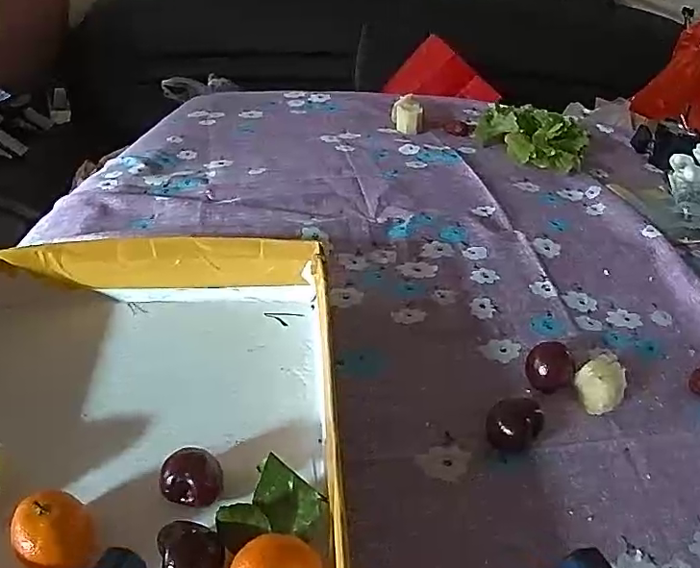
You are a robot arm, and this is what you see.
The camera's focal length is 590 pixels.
Q: Say the depth of the spot at (498,564). A rough figure will do. Write numbers in words.
A: Twenty-three centimetres
Q: Report the depth value at the spot at (560,216). A rough figure will do. Write numbers in words.
A: Fifty-one centimetres
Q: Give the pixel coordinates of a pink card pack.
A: Not found
